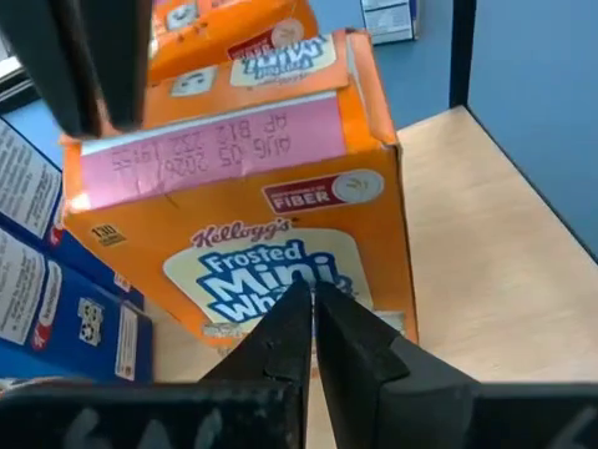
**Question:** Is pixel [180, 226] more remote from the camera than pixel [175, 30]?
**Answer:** no

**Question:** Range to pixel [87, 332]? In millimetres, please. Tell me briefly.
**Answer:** Maybe 153 mm.

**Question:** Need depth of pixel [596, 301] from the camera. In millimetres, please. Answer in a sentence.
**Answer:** The depth is 160 mm.

